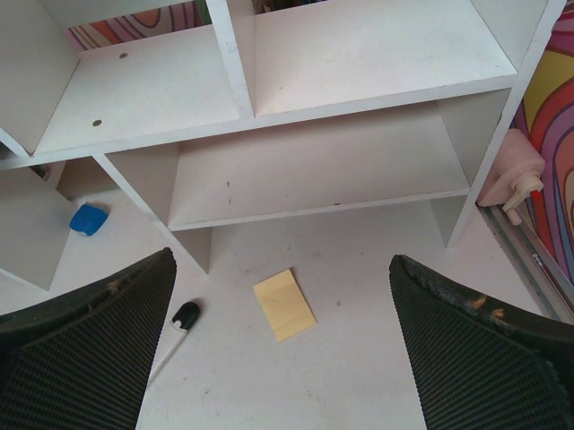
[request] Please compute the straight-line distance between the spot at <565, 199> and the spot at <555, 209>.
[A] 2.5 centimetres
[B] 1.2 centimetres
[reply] A
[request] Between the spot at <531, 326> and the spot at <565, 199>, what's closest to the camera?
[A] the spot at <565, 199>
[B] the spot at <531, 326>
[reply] B
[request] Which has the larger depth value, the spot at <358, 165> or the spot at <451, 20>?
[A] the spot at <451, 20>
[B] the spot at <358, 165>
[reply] B
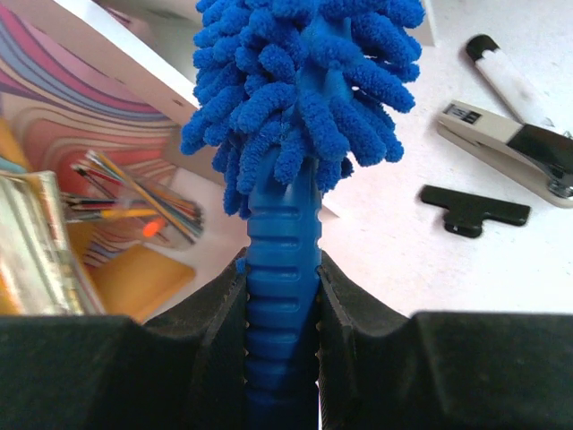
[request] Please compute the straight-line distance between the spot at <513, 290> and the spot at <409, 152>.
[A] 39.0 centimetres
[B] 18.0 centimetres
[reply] B
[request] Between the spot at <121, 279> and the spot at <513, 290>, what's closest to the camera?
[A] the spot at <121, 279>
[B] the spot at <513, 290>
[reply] B
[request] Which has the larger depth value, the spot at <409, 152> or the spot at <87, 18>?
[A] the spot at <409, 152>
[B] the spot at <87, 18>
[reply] A
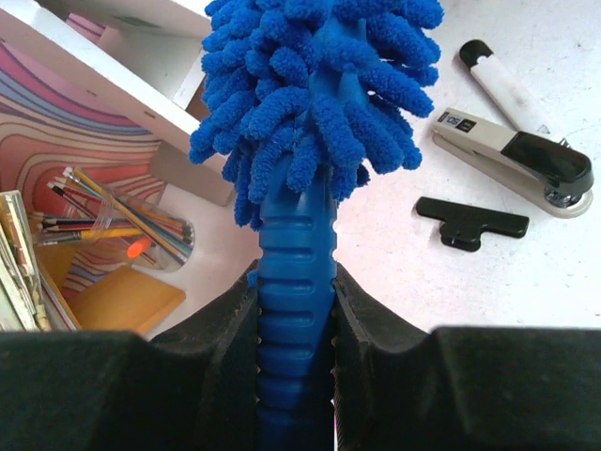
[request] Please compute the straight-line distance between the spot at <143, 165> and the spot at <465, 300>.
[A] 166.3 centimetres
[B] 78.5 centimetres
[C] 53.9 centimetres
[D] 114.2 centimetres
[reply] C
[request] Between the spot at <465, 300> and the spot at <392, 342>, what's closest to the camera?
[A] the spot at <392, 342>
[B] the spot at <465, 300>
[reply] A
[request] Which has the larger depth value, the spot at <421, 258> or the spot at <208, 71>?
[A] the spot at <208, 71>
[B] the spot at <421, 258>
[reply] B
